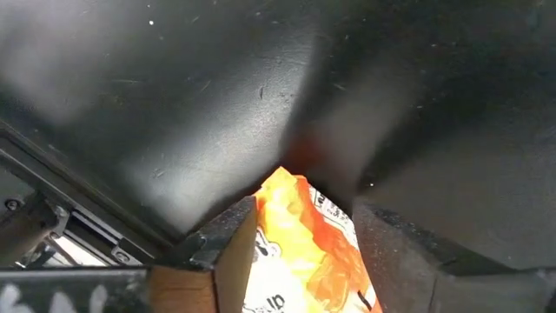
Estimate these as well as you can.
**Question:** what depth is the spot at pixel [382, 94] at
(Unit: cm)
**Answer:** The spot at pixel [382, 94] sits about 8.6 cm away.

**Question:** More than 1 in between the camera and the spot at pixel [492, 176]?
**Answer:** yes

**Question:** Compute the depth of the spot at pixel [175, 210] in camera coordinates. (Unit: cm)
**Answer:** About 16.1 cm.

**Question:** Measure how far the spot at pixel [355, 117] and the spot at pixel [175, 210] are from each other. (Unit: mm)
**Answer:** About 117 mm.

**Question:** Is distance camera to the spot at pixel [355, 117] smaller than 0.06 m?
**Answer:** no

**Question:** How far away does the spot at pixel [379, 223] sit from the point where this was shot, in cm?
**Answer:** The spot at pixel [379, 223] sits about 8.4 cm away.

